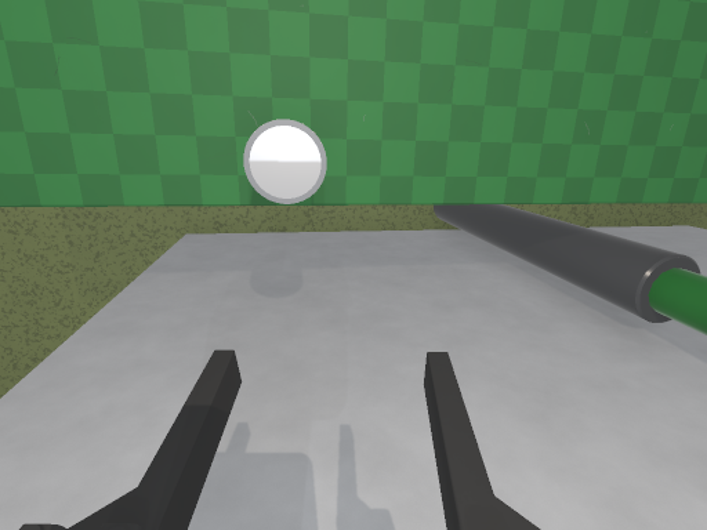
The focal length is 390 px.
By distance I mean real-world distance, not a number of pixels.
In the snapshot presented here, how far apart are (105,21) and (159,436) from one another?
34.5cm

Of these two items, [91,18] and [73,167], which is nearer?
[91,18]

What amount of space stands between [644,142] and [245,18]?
434mm

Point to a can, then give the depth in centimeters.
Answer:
[285, 162], 24.4 centimeters

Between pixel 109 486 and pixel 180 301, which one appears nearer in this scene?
pixel 109 486

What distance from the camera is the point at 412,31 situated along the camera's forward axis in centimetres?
35.6

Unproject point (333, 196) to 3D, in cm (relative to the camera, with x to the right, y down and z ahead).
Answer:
(-2.0, -6.9, 39.0)

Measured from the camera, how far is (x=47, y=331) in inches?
40.95

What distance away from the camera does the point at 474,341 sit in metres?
0.485

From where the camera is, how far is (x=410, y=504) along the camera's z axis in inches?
10.33

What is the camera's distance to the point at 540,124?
40.2 centimetres

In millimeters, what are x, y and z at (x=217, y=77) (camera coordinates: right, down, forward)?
(-121, -166, 342)

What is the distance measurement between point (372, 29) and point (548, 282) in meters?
0.551

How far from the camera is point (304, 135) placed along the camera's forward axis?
24.2cm

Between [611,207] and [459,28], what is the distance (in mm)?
1103

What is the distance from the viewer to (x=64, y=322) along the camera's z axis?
104.0cm

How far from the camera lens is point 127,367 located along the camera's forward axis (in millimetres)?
414

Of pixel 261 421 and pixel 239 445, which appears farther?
pixel 261 421
